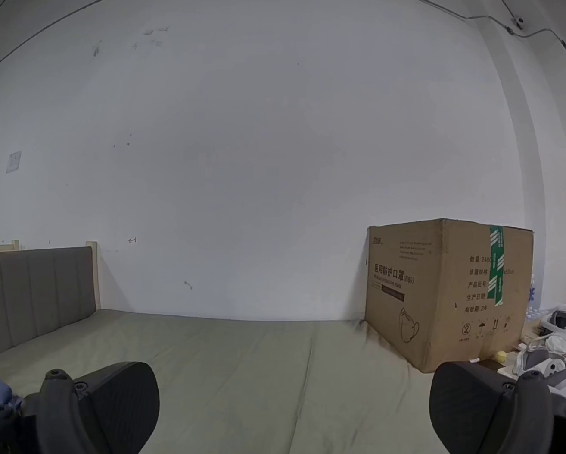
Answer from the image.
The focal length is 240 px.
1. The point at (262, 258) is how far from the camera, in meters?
It's 1.201 m away.
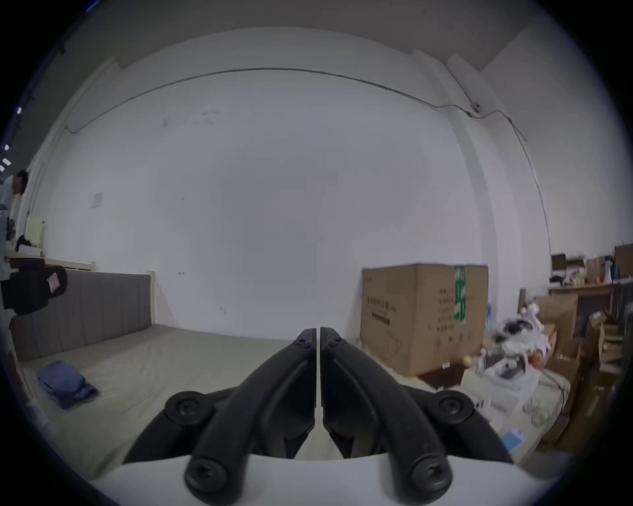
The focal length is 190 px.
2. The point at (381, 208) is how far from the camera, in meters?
It's 1.366 m away.
